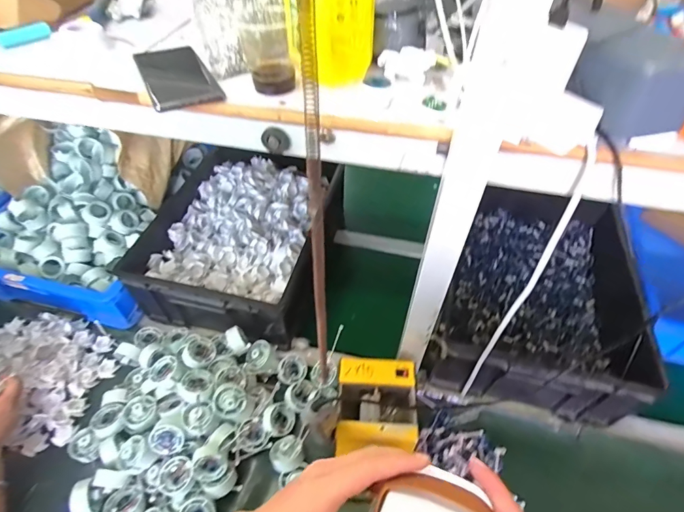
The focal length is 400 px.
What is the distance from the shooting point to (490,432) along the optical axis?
2.357 feet

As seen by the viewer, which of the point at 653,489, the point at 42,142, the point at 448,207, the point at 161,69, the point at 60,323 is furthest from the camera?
the point at 42,142

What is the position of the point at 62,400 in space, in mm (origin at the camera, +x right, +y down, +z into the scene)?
(-522, 269, 751)

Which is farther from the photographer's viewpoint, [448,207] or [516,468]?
[516,468]

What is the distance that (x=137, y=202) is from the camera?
0.960 m

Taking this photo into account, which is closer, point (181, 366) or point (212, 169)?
point (181, 366)

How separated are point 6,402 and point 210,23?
0.657 meters

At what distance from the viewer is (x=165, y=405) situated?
72.3 centimetres

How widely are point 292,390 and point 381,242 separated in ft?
1.501

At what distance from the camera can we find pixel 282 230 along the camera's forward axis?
34.57 inches

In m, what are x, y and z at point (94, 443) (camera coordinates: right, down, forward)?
(-0.429, 0.325, 0.697)

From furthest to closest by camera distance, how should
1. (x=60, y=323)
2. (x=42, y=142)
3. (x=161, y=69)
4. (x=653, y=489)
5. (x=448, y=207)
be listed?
(x=42, y=142), (x=60, y=323), (x=653, y=489), (x=161, y=69), (x=448, y=207)

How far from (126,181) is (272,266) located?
0.411 meters

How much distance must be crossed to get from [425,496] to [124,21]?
73.6 centimetres

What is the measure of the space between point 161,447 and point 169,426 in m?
0.033

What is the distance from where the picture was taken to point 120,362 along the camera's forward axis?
80.4 centimetres

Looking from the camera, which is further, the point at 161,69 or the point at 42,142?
the point at 42,142

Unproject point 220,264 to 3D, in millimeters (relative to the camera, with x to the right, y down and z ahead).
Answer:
(-259, 19, 855)

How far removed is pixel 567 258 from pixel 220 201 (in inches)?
32.21

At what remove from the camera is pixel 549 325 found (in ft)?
2.685

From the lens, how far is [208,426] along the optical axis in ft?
2.243

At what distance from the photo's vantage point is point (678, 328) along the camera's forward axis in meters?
0.780

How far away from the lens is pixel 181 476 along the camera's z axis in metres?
0.643
